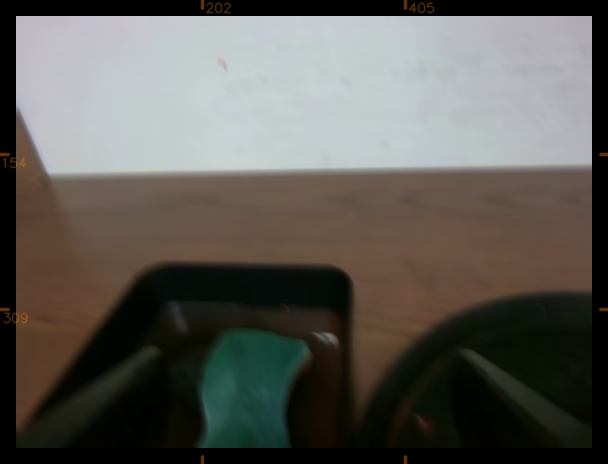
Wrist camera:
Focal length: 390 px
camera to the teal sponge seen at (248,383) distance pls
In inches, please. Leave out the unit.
9.7
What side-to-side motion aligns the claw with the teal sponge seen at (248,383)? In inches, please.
left: 1.5
